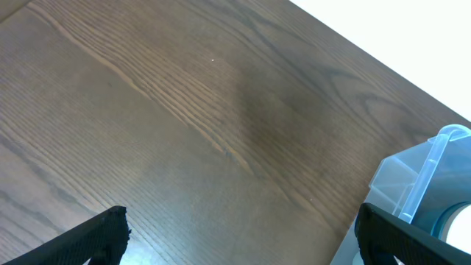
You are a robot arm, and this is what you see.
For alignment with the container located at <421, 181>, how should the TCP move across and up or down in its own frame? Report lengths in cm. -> Right by 22.6 cm, down by 10.8 cm.
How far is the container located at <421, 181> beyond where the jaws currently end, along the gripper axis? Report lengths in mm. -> Around 163 mm.
